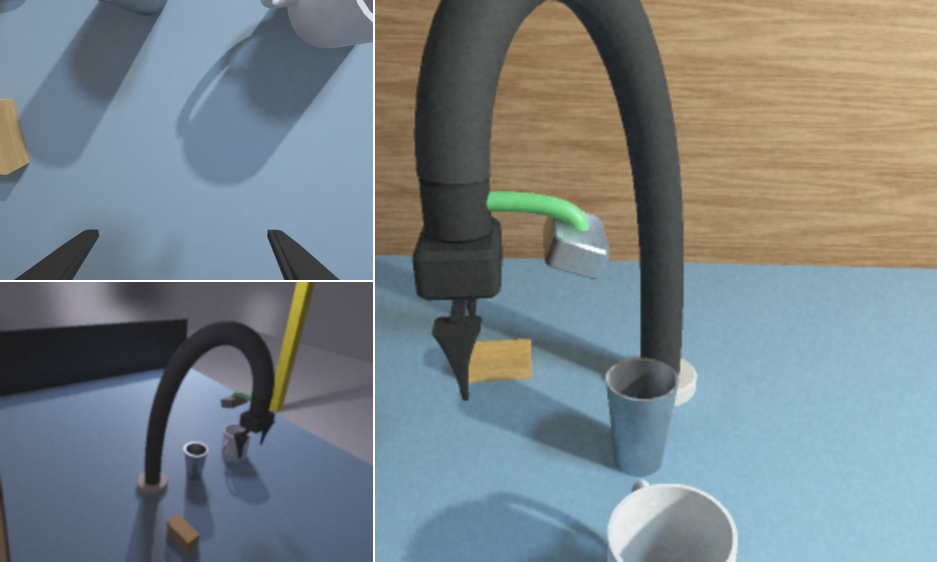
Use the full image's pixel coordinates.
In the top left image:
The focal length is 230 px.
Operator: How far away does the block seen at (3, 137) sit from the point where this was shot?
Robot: 256 millimeters.
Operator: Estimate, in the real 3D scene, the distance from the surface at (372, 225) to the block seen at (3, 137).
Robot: 453 millimeters.
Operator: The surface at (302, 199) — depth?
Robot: 281 millimeters.
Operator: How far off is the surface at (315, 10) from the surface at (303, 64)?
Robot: 68 millimeters.
